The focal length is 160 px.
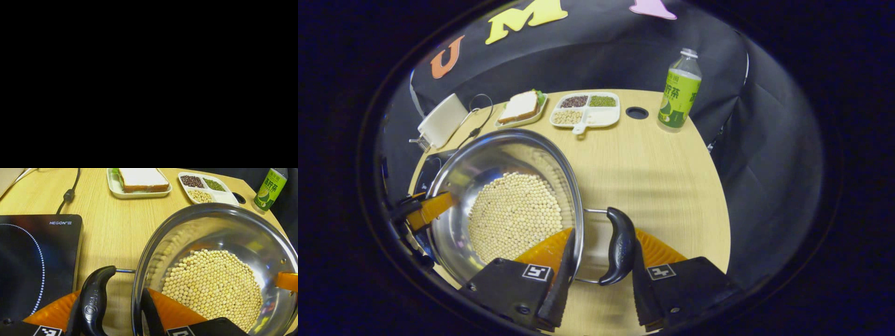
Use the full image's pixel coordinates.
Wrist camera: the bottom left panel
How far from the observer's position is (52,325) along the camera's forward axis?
75 millimetres

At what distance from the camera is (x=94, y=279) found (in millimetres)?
125

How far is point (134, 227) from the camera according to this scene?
268 millimetres

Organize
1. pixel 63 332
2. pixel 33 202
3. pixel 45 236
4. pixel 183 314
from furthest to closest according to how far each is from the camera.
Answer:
pixel 33 202 → pixel 45 236 → pixel 183 314 → pixel 63 332

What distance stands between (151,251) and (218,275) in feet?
0.408

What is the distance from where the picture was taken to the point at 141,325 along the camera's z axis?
10.7 cm

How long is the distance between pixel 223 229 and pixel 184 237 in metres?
0.070

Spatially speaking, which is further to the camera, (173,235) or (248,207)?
(248,207)

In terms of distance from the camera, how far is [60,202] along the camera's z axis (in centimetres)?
26.9

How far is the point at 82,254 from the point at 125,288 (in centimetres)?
8.6

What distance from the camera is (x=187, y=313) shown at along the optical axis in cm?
10.4

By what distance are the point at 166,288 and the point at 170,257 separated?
1.72 inches

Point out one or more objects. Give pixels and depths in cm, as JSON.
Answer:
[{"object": "black side handle", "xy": [96, 303], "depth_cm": 11.0}, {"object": "wooden worktop", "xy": [110, 227], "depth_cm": 25.8}, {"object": "black induction cooktop", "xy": [2, 271], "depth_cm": 12.7}]

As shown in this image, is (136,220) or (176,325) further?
(136,220)

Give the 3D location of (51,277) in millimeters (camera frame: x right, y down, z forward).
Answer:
(-103, 37, 146)

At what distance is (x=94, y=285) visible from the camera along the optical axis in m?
0.120

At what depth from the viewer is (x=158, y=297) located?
12.6cm

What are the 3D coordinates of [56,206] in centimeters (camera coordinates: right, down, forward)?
(-18.5, -10.0, 26.2)
